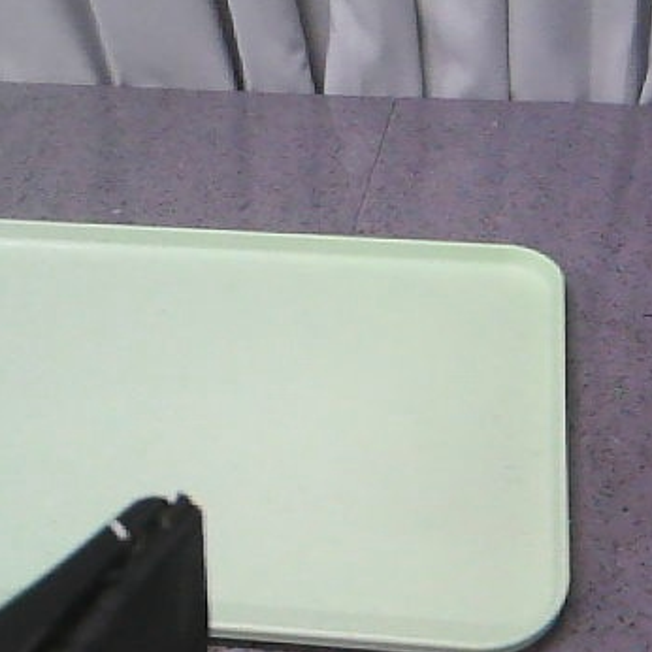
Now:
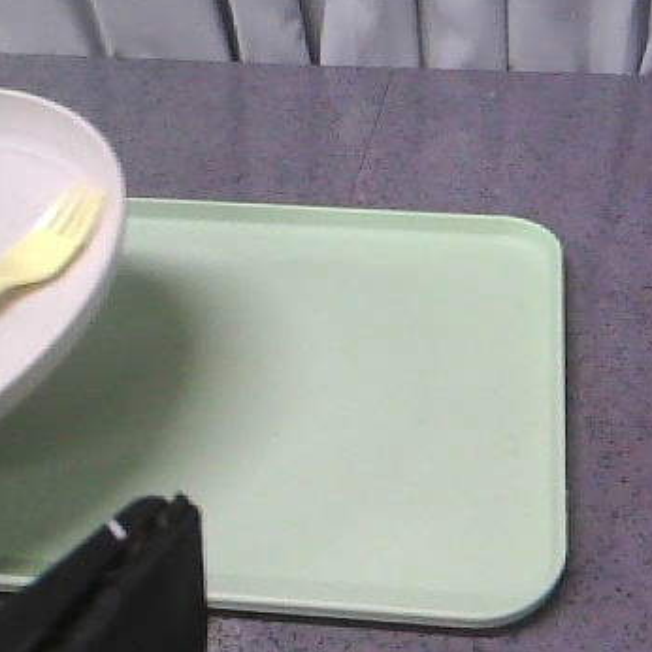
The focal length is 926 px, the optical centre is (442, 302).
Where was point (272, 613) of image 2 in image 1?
[275, 642]
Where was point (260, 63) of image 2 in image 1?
[265, 92]
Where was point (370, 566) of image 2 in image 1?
[373, 595]
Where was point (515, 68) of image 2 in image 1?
[517, 98]
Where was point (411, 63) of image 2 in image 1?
[414, 92]
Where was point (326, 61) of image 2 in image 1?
[330, 90]
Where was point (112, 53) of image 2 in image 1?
[119, 83]
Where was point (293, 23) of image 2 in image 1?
[297, 53]
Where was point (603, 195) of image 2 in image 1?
[604, 223]
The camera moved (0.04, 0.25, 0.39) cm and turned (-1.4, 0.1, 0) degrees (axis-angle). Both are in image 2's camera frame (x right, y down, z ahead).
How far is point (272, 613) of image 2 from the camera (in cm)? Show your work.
In image 1: (275, 642)
Lens distortion: small
Without the rotation = (275, 642) rotated by (1.4, -0.1, 0) degrees = (275, 617)
Shift in y = 617 - 613 = 4 px, too small to triangulate
Depth by eye ≈ 34.3 cm
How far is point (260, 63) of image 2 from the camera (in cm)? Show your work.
In image 1: (265, 92)
Lens distortion: small
Without the rotation = (265, 92) rotated by (1.4, -0.1, 0) degrees = (262, 68)
Shift in y = 68 - 63 = 5 px, too small to triangulate
Depth by eye ≈ 74.8 cm
